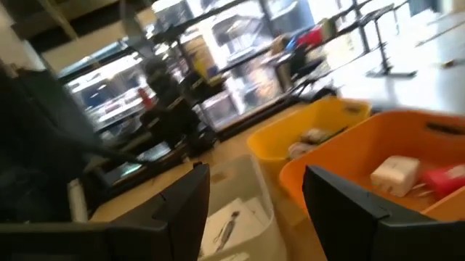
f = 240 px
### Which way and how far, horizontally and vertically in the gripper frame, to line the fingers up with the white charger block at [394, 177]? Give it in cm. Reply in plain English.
To center the white charger block at [394, 177] on the tool axis, the gripper moves 18.8 centimetres to the right and 10.1 centimetres down.

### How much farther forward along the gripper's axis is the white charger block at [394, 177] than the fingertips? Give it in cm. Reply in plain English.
In the pointing direction, the distance still to close between the jaws and the white charger block at [394, 177] is 16.0 centimetres.

